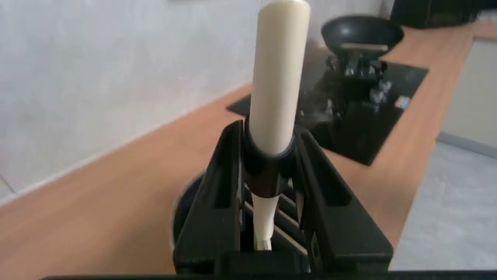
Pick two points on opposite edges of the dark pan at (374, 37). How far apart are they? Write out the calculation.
Physical span ≈ 26.7 cm
Edges: (323, 37), (402, 37)
Span in pixels = 402 - 323 = 79 px
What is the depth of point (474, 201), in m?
1.483
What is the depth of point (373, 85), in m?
0.785
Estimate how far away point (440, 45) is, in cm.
113.3
